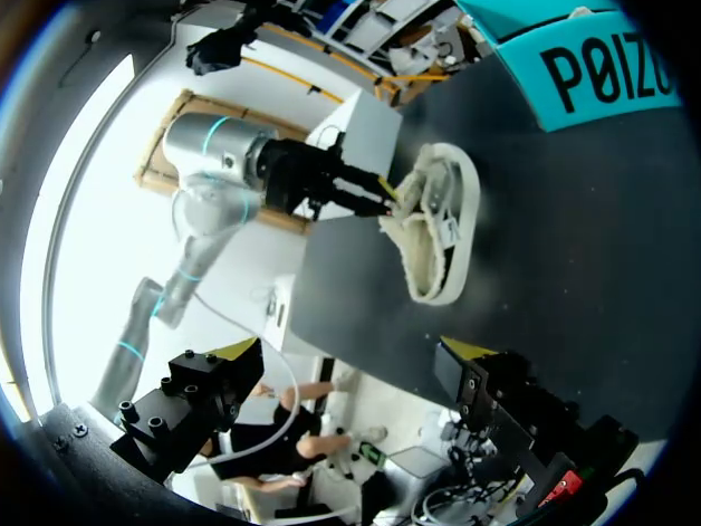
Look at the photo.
**Report the depth difference of point (x=324, y=359) with respect to the sneaker seen at (x=438, y=230). (in cm)**
148

**Who's farther from the camera here, point (x=336, y=116) or point (x=151, y=254)?**
point (x=151, y=254)

**camera to point (x=251, y=72) distance pls
(in cm)**
148

**is point (x=247, y=95) behind point (x=357, y=211) depth-wise
Reply YES or NO.**
YES

**how far away is point (x=324, y=359) from the sneaker seen at (x=438, y=230)
(in cm)**
171

**Need depth of point (x=343, y=390) from the camera. (in cm)**
155

